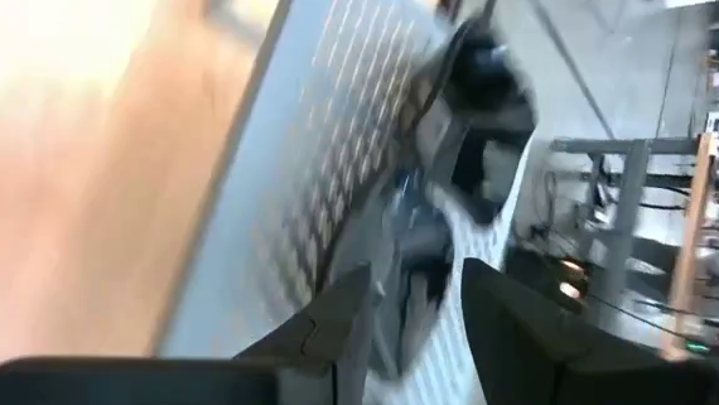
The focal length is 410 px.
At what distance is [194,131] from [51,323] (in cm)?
15.2

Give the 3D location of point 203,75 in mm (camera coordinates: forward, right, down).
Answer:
(303, -114, -93)

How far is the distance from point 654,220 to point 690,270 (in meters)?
0.922

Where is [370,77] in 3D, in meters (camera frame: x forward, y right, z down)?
(0.207, 0.006, -0.063)

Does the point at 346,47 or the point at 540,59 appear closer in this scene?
the point at 346,47

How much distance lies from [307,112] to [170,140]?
0.155 m

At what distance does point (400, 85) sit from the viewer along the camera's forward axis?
0.729 feet

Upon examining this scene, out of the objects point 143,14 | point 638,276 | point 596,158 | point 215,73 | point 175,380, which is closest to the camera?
point 175,380

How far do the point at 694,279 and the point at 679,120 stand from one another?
3.596 metres

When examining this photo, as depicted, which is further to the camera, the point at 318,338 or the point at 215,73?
the point at 215,73

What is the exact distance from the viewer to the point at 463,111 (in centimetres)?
24.5

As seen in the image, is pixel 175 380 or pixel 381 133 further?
pixel 381 133

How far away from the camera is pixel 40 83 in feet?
0.795

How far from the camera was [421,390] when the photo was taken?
0.261 metres

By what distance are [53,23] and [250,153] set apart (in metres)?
0.177

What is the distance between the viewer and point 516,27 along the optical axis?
7.242ft

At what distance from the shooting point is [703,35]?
16.264 feet

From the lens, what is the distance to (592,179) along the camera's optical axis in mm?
2631

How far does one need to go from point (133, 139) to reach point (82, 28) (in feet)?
0.230

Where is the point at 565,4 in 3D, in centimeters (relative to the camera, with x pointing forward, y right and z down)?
(256.1, 132.1, -126.8)

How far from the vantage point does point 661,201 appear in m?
2.704

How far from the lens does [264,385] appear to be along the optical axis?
0.116ft

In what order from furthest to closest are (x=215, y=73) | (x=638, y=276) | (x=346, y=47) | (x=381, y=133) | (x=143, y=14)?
(x=638, y=276), (x=215, y=73), (x=143, y=14), (x=381, y=133), (x=346, y=47)
